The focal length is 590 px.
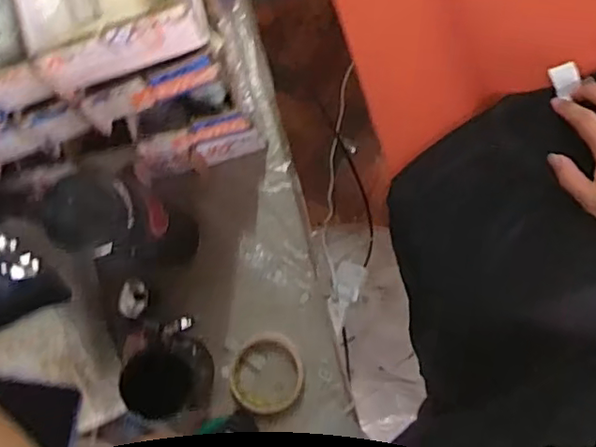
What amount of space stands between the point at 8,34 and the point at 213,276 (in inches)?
15.32

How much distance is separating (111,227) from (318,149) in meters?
1.077

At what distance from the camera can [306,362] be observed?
738mm

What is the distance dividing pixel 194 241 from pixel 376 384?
522 mm

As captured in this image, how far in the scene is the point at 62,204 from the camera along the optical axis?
498 mm

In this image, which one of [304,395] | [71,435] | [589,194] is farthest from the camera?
[304,395]

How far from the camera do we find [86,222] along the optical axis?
1.669ft

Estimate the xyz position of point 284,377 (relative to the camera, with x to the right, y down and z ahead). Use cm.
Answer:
(-1.6, 19.5, 74.2)

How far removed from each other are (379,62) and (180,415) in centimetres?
48.4

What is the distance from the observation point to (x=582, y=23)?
23.89 inches

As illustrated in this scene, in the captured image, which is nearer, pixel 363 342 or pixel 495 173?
pixel 495 173

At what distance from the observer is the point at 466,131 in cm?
61.6

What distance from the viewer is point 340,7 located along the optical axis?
639 mm

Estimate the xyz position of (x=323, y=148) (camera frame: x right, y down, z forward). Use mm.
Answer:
(68, -198, 1555)

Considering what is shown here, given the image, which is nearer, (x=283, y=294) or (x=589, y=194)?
(x=589, y=194)

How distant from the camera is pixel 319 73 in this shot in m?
1.488

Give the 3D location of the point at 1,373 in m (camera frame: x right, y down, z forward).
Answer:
(-0.328, 0.166, 0.673)

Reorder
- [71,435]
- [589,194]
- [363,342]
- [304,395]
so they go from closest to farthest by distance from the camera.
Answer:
[589,194] → [71,435] → [304,395] → [363,342]

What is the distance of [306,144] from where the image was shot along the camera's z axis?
1.547 metres

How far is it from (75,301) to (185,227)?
161 mm

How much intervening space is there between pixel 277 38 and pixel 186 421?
99.0 cm

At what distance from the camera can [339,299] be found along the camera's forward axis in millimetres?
856
